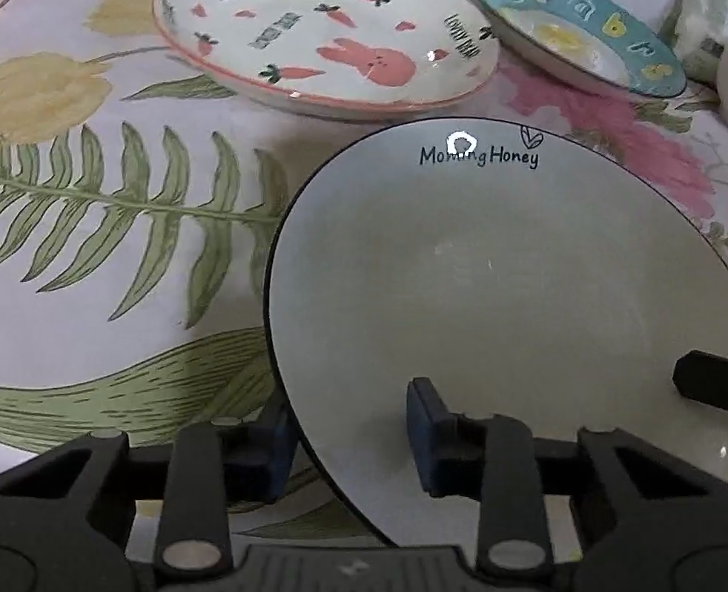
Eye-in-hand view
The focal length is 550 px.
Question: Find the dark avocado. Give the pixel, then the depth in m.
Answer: no dark avocado visible

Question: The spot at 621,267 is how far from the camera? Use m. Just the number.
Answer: 0.229

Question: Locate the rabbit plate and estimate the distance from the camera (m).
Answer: 322,24, 0.342m

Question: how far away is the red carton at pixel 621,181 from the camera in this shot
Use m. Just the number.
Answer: no red carton in this image

